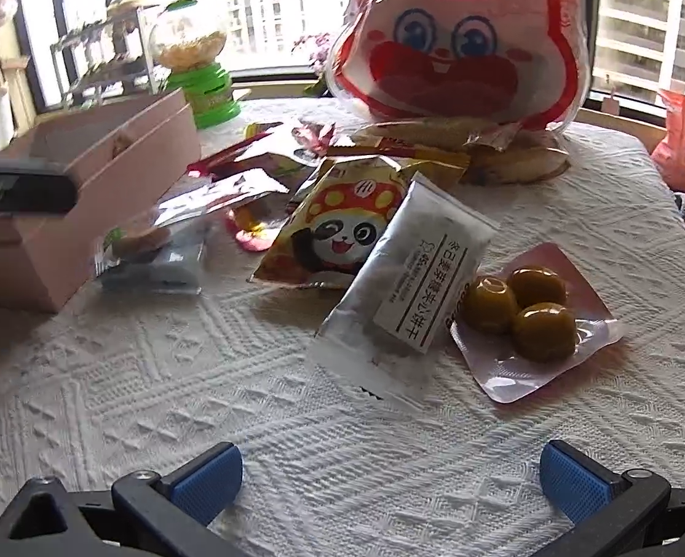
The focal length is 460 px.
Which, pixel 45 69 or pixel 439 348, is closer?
pixel 439 348

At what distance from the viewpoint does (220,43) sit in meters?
0.434

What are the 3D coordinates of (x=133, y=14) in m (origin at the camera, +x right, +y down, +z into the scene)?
(-1.069, -1.348, 1.856)

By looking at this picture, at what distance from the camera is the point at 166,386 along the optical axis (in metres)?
0.182

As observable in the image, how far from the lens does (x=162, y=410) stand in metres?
0.173

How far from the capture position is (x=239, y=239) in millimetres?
263

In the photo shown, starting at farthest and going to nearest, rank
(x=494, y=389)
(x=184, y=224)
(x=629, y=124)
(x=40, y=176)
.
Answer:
1. (x=629, y=124)
2. (x=184, y=224)
3. (x=494, y=389)
4. (x=40, y=176)

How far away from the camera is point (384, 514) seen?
13.0 centimetres

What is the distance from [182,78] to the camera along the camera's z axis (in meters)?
0.437

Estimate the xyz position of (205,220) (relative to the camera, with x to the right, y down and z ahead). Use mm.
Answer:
(-79, -34, 255)

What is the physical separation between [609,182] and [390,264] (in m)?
0.216

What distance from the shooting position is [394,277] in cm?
17.7

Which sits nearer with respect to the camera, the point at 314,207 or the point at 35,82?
the point at 314,207

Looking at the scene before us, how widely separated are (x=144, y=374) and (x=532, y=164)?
0.260 metres

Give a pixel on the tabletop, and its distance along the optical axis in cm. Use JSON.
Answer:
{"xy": [198, 366], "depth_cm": 19.0}

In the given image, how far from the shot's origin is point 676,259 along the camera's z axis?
0.699ft

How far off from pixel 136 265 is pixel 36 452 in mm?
109

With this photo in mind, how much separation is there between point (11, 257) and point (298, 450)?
0.200 metres
